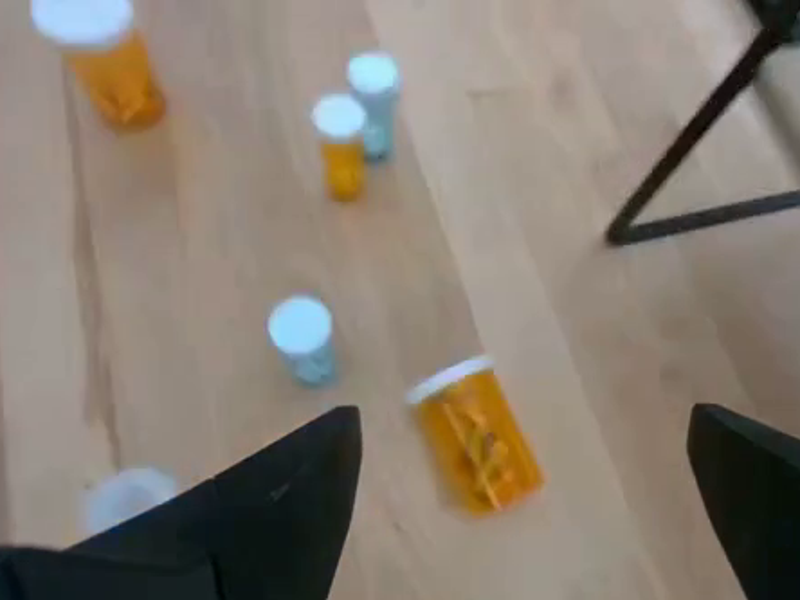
[request] Right or left: which way to slide the gripper toward the orange bottle at <87, 26>? Tell me briefly.
[reply] For the orange bottle at <87, 26>, it's left.
[request] How much left-right adjustment before the fingers are lined up with the cap at <375, 78>? Tell me briefly.
[reply] Around 5.9 centimeters left.
[request] How far must the jaws travel forward to reach the level of the orange bottle at <87, 26>? Tell me briefly.
[reply] 21.8 centimeters more.
[request] Do the fingers need to come up or go down in the wrist cam's view to aim at the orange bottle at <87, 26>? Tell me briefly.
[reply] Needs to go up.
[request] Is the cap at <375, 78> still farther away than 50 centimeters along the line the tool tip is pointing? (Y/N)
[reply] N
